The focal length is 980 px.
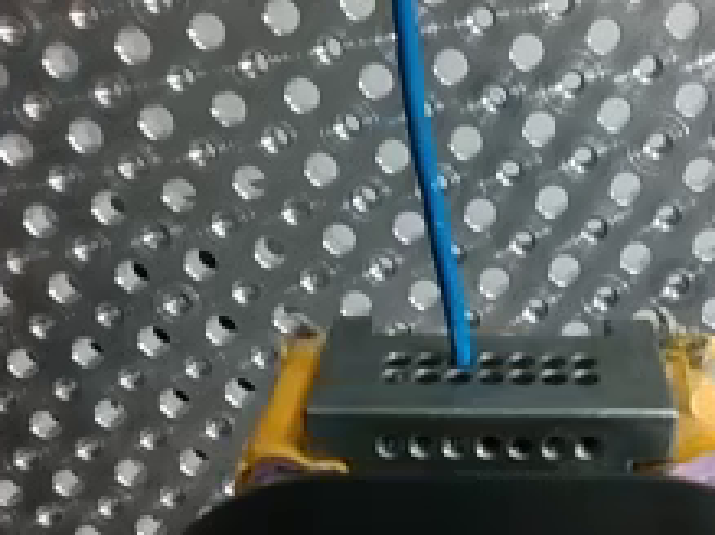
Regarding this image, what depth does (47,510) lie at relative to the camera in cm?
32.3

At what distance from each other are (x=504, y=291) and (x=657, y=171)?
0.055 meters

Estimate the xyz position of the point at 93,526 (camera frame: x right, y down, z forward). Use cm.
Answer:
(-8.3, 8.2, 32.2)

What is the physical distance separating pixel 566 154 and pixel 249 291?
9.9 centimetres

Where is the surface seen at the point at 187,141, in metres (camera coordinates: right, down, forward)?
(-0.045, -0.034, 0.278)

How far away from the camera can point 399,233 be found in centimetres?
27.9

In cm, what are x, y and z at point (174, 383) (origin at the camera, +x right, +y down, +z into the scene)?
(-5.4, 3.5, 30.1)

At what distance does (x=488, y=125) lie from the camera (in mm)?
266

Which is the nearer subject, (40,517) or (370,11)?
(370,11)

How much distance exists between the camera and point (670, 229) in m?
0.269

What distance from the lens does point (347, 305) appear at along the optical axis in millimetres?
287

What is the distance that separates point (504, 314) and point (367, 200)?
5.2 centimetres

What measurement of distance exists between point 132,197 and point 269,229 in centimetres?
3.8

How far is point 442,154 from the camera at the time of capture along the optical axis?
0.270 metres

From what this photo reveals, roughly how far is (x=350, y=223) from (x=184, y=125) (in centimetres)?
5.1

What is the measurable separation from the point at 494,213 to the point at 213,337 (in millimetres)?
90

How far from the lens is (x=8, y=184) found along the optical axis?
29.0 cm

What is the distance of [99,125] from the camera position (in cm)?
28.1

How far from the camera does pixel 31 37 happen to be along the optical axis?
276 millimetres
